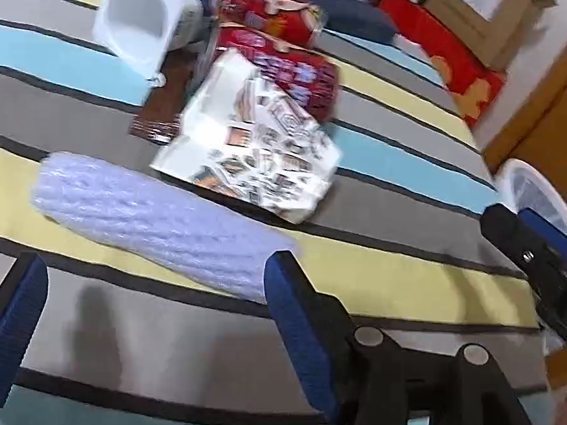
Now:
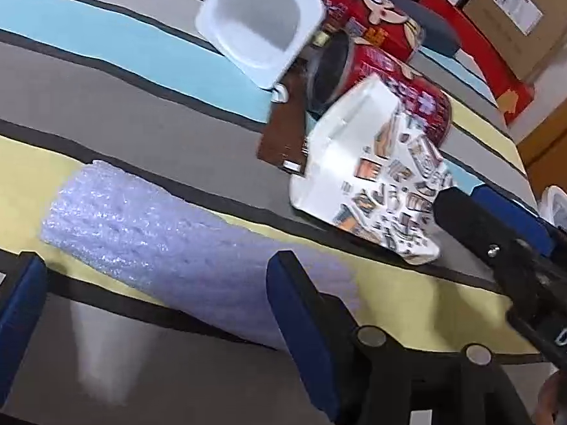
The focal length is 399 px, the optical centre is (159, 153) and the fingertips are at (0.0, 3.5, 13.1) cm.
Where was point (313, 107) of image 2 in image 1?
[194, 90]
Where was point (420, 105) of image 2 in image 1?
[297, 75]
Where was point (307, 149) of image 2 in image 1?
[179, 124]
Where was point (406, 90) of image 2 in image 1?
[280, 62]
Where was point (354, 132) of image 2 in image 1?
[217, 102]
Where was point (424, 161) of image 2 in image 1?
[286, 119]
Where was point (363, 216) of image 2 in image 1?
[227, 176]
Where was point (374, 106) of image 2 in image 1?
[229, 76]
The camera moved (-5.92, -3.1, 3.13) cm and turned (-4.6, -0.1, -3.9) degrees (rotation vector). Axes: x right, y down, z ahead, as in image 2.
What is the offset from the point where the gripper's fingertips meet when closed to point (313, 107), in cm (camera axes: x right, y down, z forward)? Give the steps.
Match in image 1: (194, 90)
Lens distortion: too large to triangulate
Depth: about 20.5 cm
Right of the camera: about 8.4 cm
Down from the camera: about -2.5 cm
From the fingertips = (right, down, depth) - fingertips = (8.4, -2.5, 20.5) - (0.0, 3.5, 13.1) = (8.4, -6.0, 7.4) cm
Between the fingers? no
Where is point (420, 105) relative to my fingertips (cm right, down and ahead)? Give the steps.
Match in image 1: (297, 75)
Lens distortion: too large to triangulate
Depth: about 18.3 cm
Right of the camera: about 14.3 cm
Down from the camera: about -2.6 cm
From the fingertips = (right, down, depth) - fingertips = (14.3, -2.6, 18.3) - (0.0, 3.5, 13.1) = (14.3, -6.1, 5.2) cm
Between the fingers? no
